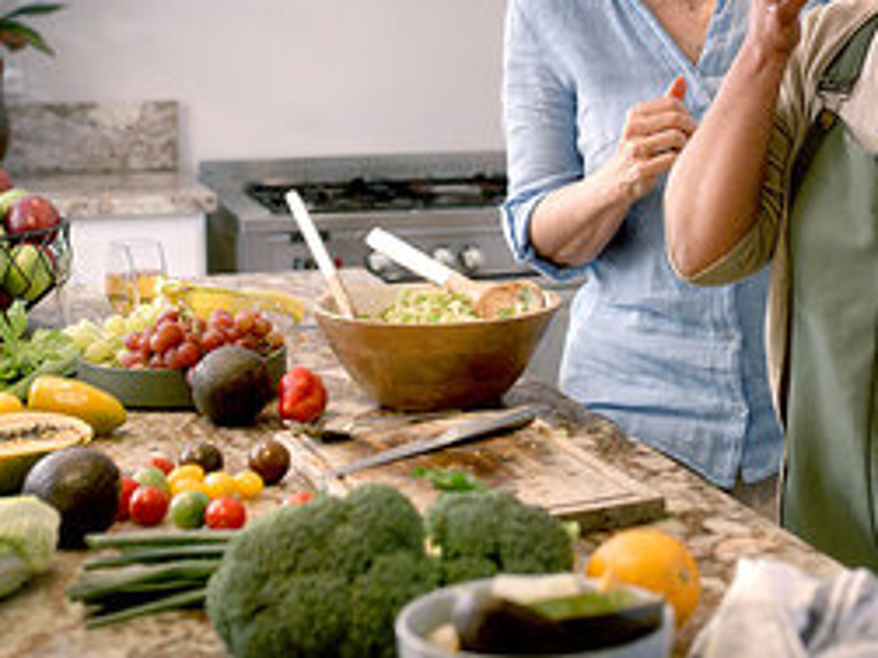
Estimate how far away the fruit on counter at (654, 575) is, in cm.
127.3
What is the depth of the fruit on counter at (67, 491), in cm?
149.7
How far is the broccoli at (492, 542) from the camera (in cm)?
124.8
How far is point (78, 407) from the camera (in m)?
1.81
